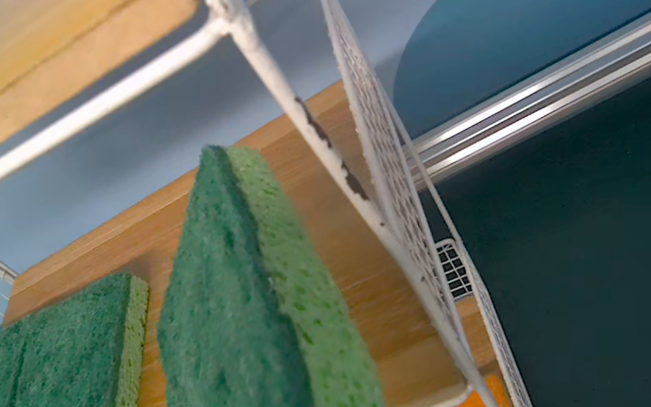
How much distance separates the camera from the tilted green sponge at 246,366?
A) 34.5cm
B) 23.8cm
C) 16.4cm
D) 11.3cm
D)
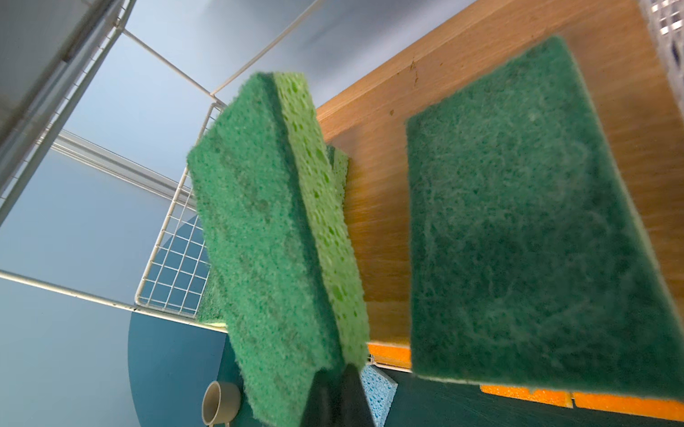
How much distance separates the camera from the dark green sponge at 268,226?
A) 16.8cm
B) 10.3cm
B)
